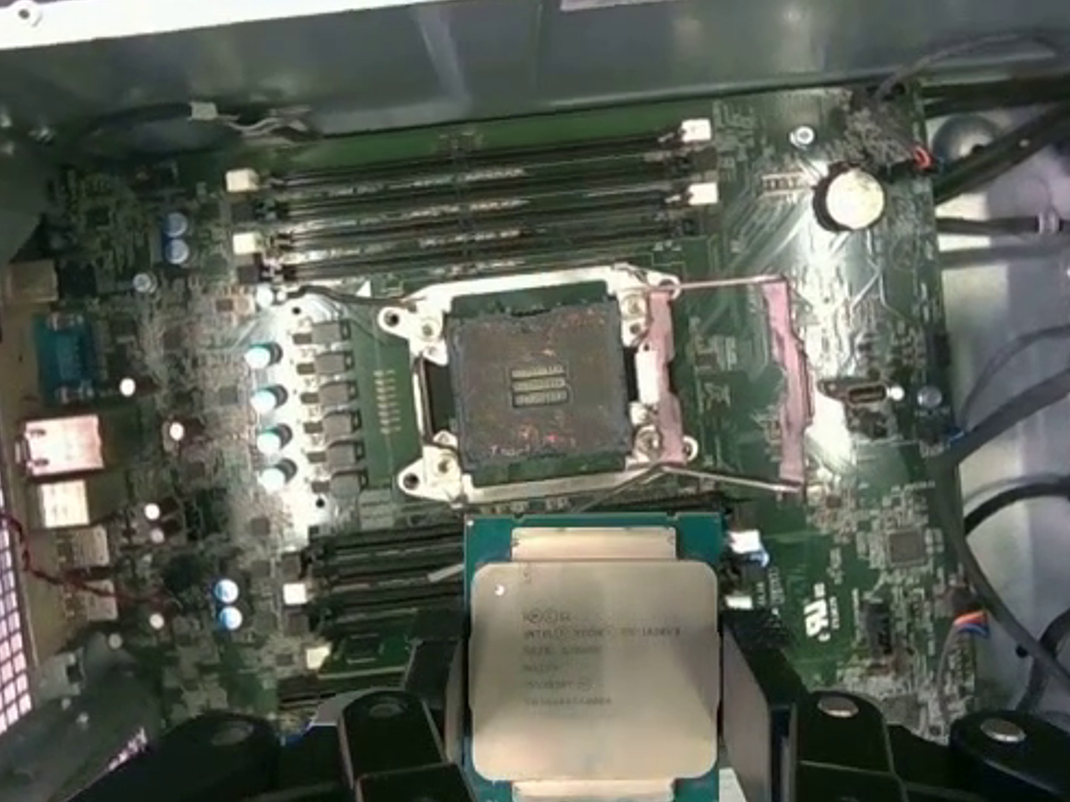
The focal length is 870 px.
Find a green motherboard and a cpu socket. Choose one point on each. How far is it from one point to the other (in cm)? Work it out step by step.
Green motherboard: pixel (247, 284), depth ~ 29.5 cm
Cpu socket: pixel (541, 386), depth ~ 29.5 cm
Difference in the image plane ~ 10.7 cm
Depth difference = 29.5 - 29.5 = 0.0 cm
Straight-line distance = sqrt(difference in the image plane**2 + depth difference**2) = sqrt(10.7**2 + 0.0**2) = 10.7 cm
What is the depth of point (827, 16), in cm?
21.7
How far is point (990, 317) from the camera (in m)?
0.316
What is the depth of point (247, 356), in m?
0.288
